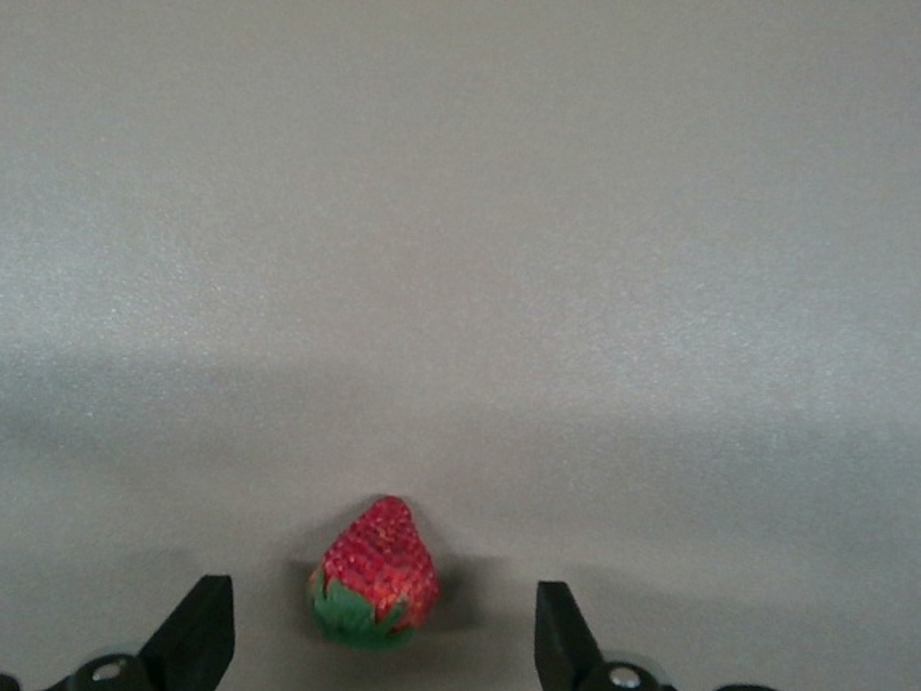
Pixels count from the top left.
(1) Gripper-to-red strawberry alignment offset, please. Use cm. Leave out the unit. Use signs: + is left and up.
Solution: (0.1, 1.9)
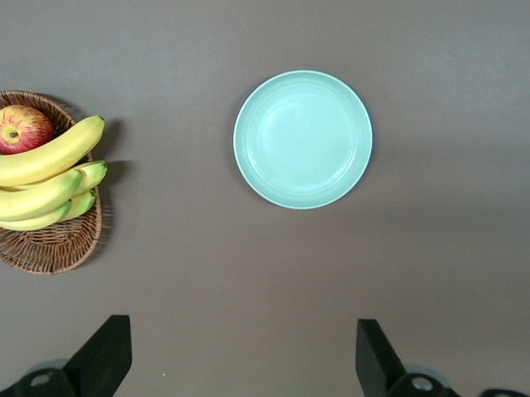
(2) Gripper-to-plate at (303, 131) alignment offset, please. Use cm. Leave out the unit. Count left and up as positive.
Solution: (-6.1, 12.0)
